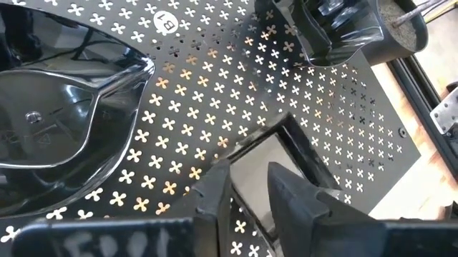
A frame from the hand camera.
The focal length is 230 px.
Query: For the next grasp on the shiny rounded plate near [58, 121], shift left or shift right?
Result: left
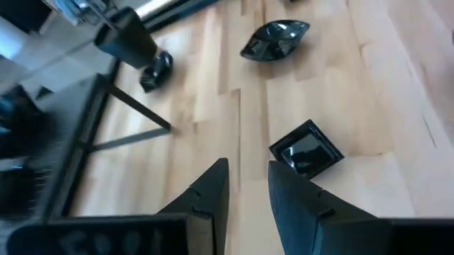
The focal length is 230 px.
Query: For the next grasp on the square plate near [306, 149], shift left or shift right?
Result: right
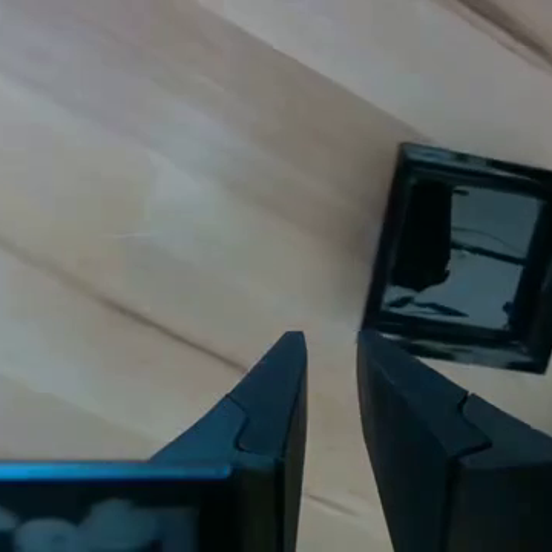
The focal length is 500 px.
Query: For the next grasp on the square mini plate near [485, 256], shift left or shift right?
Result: right
